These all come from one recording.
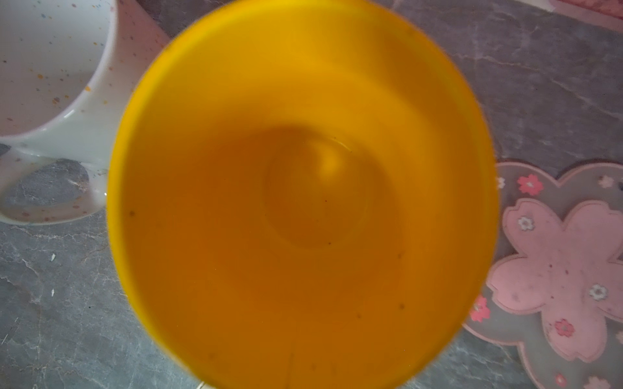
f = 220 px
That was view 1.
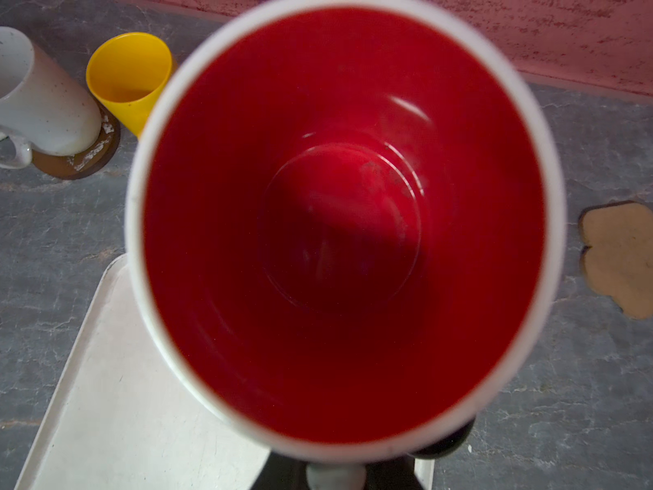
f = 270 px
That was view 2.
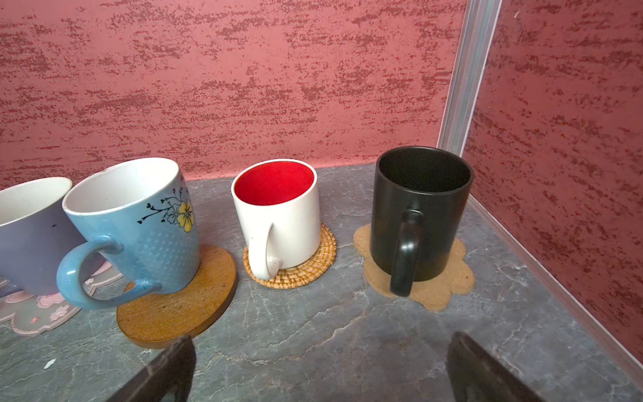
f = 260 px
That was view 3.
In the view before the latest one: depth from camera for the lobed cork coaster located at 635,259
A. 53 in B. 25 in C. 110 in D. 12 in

D

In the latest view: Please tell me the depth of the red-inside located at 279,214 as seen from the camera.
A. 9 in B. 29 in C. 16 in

A

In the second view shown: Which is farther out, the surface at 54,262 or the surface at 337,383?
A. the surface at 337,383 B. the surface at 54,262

B

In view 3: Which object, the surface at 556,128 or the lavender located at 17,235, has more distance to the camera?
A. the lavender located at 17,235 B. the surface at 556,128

B

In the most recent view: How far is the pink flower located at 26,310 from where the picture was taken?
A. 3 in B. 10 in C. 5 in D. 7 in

B

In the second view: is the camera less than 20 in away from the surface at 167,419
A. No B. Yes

B

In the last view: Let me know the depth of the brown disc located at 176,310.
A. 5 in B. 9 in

B

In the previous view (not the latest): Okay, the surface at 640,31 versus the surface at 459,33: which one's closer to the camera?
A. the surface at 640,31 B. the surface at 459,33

B

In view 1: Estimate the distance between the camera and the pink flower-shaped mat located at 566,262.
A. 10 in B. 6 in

B

